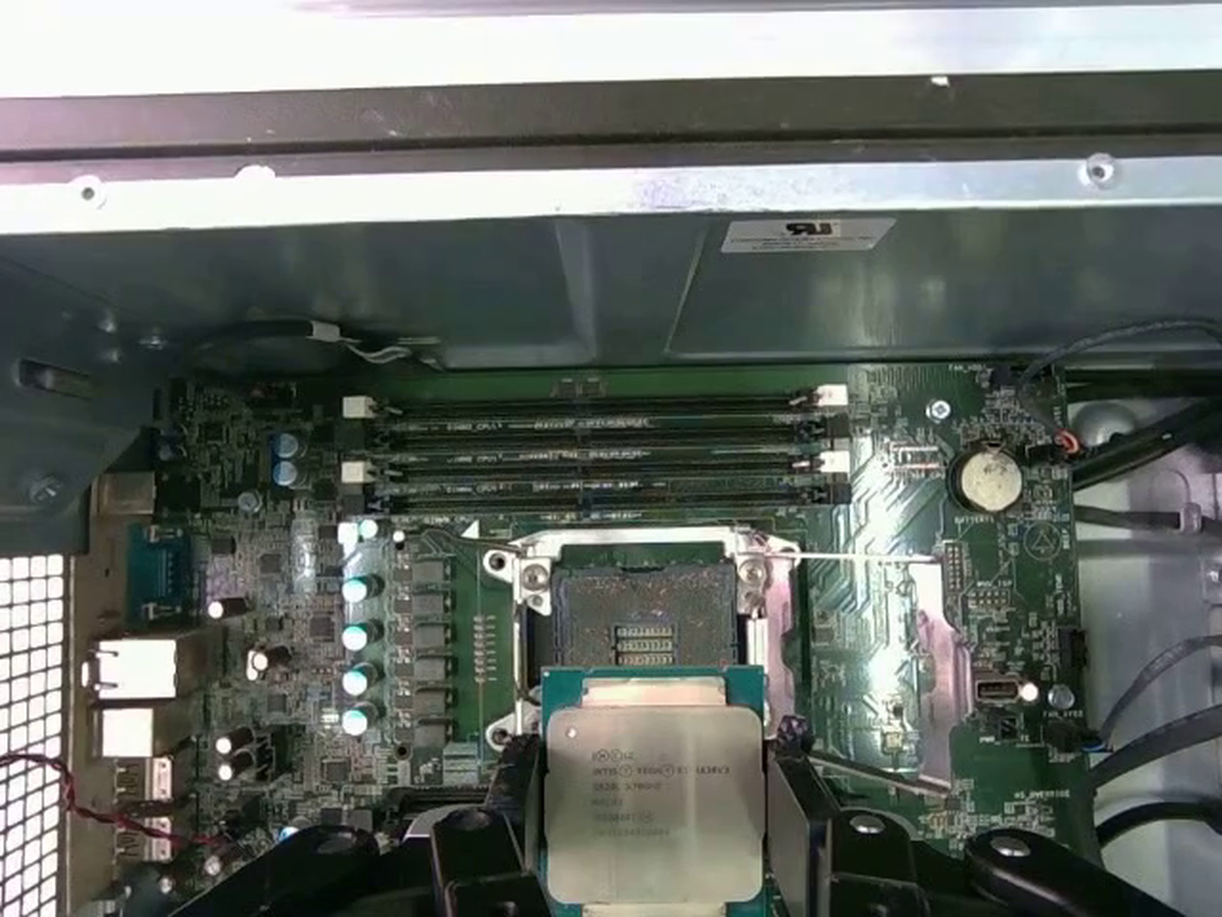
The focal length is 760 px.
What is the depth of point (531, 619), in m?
0.246
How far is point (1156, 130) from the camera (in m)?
0.101
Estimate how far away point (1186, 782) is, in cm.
25.6
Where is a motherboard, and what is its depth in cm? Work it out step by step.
Pixel: (388, 545)
Endpoints: (127, 635), (1077, 596)
Size in the image = sqrt((1077 - 127)^2 + (635 - 596)^2) = 951 px
Actual size ≈ 30.0 cm
Distance = focal length * actual size / size in the image = 760 * 30.0 / 951 = 24.0 cm
